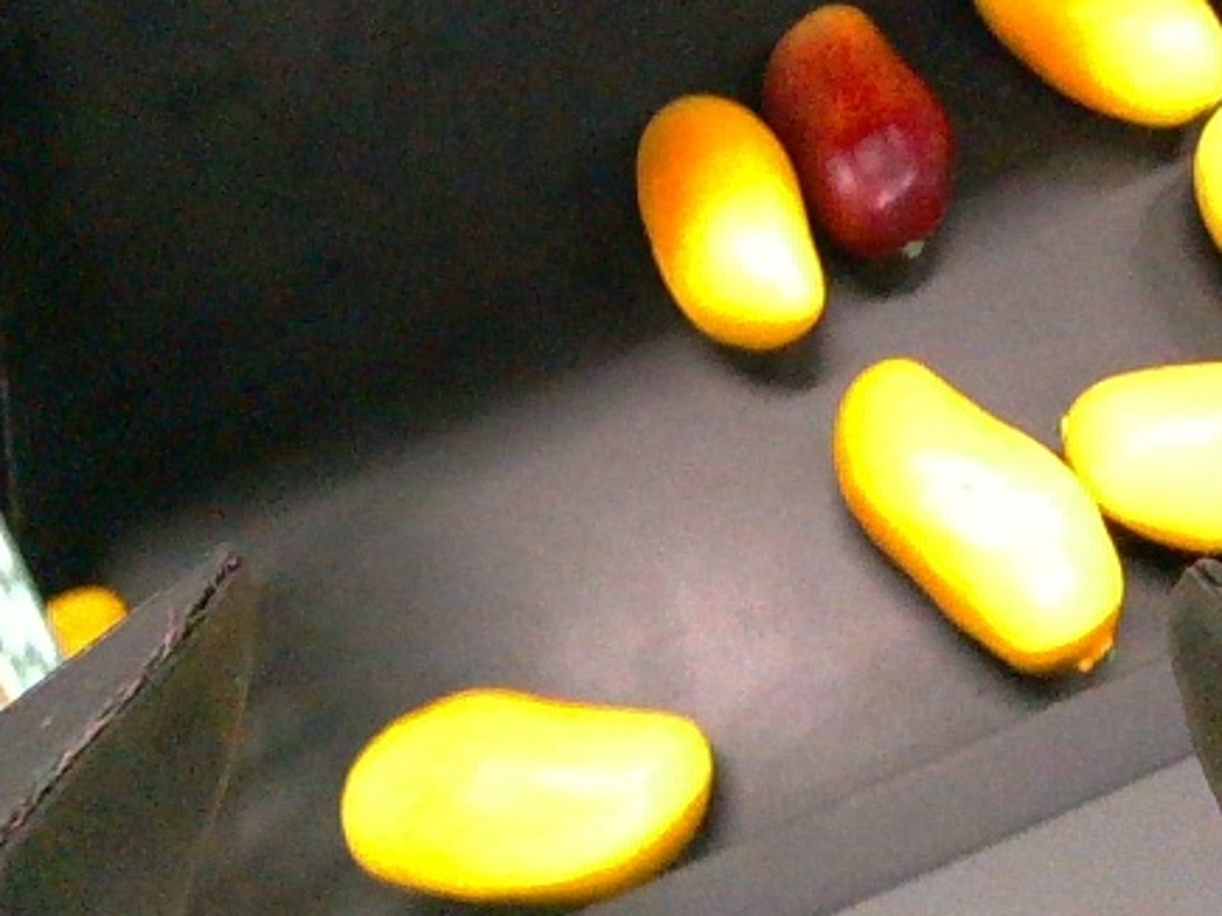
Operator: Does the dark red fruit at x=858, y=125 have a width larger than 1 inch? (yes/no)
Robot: Yes.
